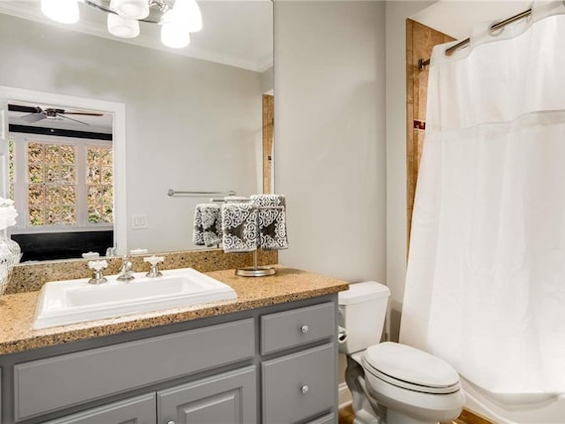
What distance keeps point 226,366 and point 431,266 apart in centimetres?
133

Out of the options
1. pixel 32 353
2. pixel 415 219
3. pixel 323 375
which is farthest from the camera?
pixel 415 219

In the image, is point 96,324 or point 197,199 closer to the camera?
point 96,324

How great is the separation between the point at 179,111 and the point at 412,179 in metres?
1.40

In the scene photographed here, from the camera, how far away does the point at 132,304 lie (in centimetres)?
100

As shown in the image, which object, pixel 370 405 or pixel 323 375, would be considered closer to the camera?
pixel 323 375

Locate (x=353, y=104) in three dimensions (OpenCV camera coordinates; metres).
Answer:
(0.43, -0.65, 2.07)

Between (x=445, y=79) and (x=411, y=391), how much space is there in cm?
158

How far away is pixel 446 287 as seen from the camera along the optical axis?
6.02ft

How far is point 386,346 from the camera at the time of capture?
5.70 feet

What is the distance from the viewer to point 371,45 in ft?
7.06

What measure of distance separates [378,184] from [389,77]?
680 millimetres

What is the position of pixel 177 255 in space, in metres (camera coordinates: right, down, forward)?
(-0.47, 0.20, 1.55)

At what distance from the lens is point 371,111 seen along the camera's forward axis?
2.16 metres

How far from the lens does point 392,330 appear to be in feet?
7.34

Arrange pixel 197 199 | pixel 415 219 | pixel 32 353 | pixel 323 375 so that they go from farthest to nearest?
pixel 415 219 > pixel 197 199 > pixel 323 375 > pixel 32 353

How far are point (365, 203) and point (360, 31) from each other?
1.05 metres

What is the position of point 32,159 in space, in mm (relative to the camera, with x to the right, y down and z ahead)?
(-931, -196, 1282)

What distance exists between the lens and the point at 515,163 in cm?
156

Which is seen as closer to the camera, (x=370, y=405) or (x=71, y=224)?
(x=71, y=224)

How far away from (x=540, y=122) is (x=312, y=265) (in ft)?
4.14

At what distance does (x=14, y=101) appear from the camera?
4.15 feet

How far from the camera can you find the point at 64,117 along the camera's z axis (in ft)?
4.41
